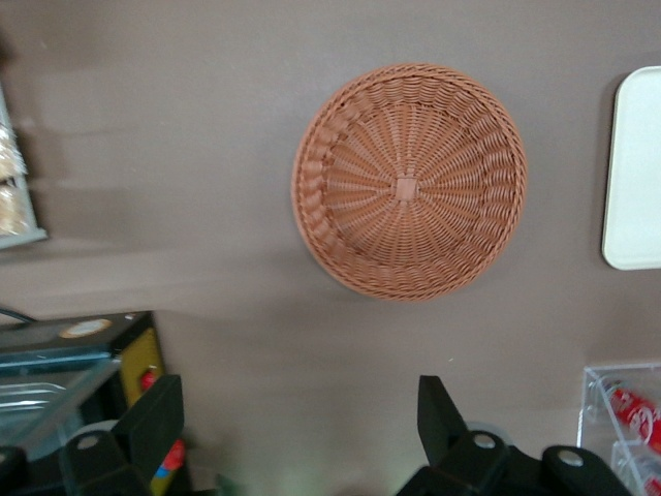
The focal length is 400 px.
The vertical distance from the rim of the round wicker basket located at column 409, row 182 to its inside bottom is 5 cm.
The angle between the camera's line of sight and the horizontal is 78 degrees.
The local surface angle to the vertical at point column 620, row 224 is 89 degrees.
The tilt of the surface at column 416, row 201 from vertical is 89 degrees.
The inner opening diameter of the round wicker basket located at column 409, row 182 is 27 cm.
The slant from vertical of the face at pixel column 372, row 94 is 36 degrees.
